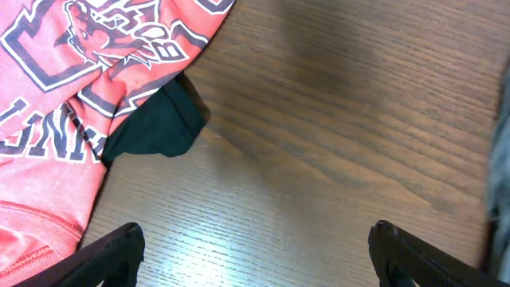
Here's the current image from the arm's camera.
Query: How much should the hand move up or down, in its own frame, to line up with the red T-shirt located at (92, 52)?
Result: up by 2.0 in
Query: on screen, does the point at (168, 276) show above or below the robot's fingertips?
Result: below
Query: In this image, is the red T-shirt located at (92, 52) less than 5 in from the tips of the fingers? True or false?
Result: false
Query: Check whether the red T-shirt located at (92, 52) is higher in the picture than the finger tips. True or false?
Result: true
